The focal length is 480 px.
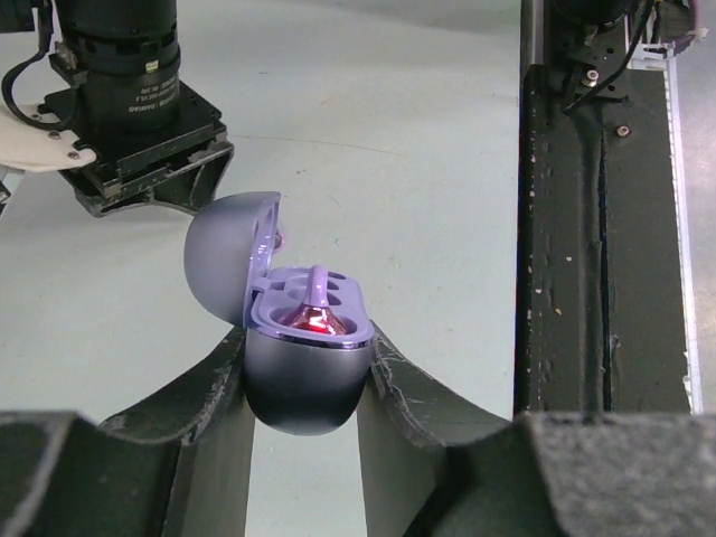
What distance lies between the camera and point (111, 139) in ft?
0.829

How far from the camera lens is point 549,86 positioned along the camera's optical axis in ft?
1.457

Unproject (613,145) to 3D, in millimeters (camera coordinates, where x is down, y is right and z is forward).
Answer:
(-105, 218, 432)

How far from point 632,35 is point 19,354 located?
1.935 feet

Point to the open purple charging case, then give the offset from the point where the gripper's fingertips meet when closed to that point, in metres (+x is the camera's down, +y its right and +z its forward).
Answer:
(305, 380), offset (0.004, 0.004, -0.048)

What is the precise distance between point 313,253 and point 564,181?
0.722 feet

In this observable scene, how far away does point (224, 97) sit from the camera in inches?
16.67

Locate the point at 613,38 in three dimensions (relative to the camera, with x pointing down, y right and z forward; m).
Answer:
(-0.208, 0.230, 0.454)

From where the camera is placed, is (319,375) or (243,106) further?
(243,106)

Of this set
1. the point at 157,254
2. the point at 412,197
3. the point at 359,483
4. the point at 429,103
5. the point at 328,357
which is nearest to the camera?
the point at 328,357

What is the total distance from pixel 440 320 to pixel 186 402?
313 millimetres

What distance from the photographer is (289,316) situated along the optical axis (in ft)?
0.348

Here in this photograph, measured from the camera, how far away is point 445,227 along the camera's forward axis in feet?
1.325

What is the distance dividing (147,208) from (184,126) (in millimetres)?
137

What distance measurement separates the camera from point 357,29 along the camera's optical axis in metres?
0.457

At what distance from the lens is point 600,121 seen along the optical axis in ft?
1.440

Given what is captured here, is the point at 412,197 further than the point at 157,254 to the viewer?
Yes

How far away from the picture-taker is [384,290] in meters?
0.383
